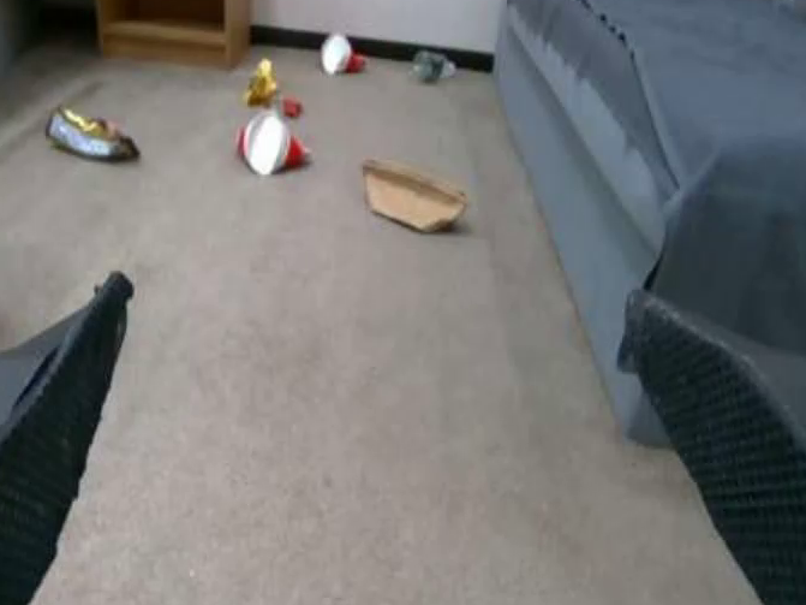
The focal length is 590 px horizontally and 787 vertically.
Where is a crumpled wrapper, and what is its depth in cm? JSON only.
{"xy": [90, 134], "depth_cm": 114.4}
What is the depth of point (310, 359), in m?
0.735
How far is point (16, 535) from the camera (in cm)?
7.9
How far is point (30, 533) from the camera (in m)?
0.083
